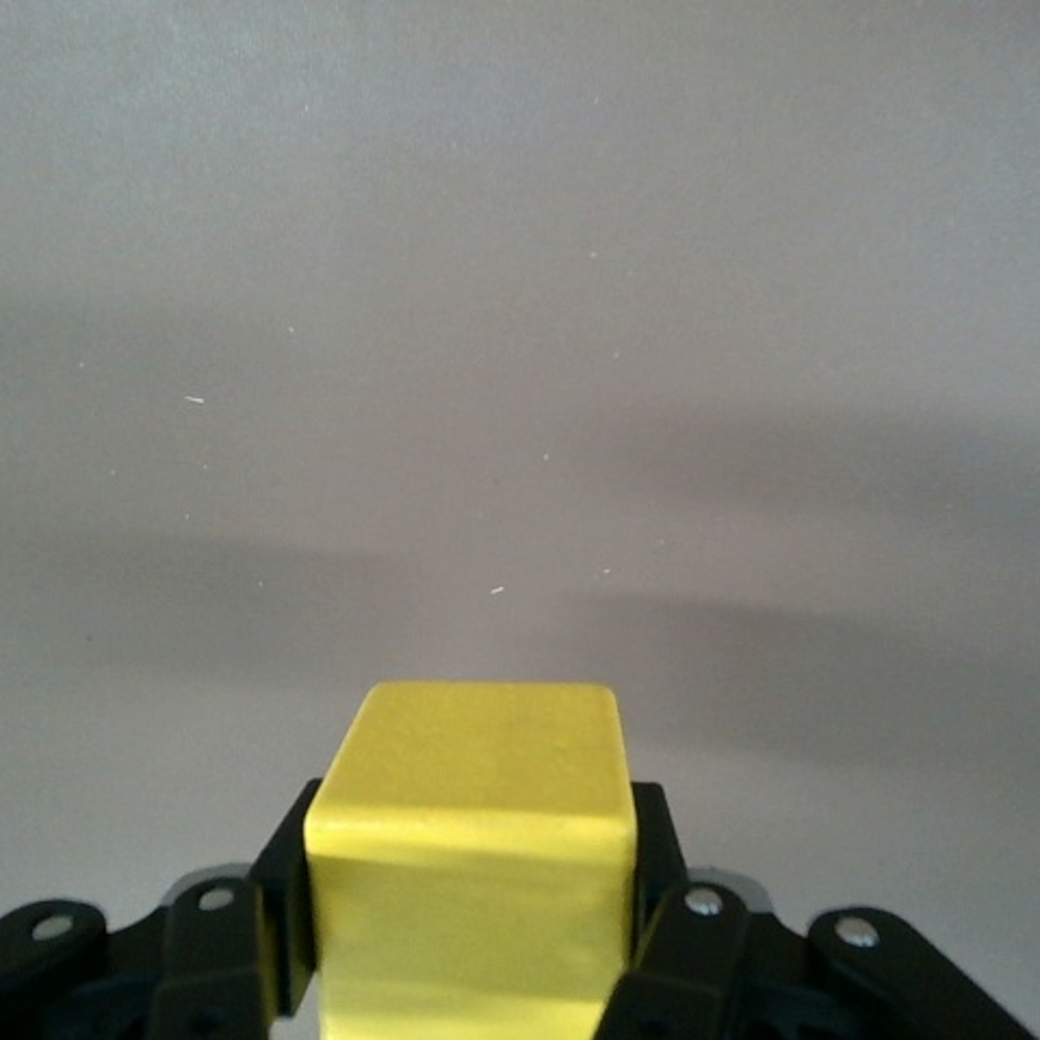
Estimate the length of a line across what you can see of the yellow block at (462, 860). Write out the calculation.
True span ≈ 4.9 cm
Endpoints: (308, 860), (635, 860)
Span in the image = 635 − 308 = 327 px
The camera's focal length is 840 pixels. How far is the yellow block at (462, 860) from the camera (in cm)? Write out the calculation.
Depth = focal length × true span / span in the image = 840 × 4.9 / 327 = 12.6 cm
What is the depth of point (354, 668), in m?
0.316
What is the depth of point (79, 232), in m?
0.270
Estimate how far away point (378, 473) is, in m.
0.291
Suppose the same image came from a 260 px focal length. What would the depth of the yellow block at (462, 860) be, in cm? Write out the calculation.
Depth = focal length × true span / span in the image = 260 × 4.9 / 327 = 3.9 cm
